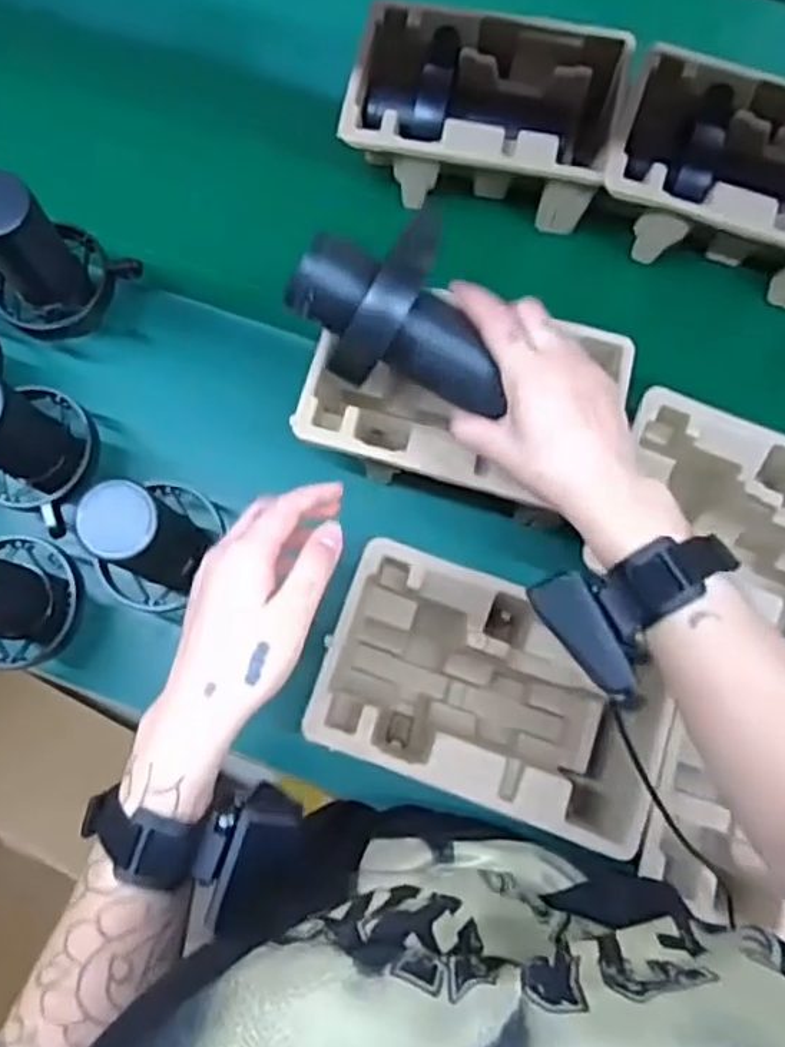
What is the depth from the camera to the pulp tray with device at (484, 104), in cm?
71.0
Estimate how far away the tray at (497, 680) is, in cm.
58.9
